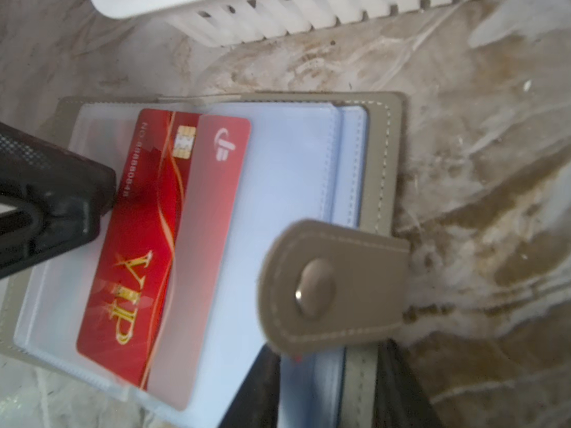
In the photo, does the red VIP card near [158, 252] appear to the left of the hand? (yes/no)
Yes.
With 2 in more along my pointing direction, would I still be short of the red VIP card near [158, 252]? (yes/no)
No.
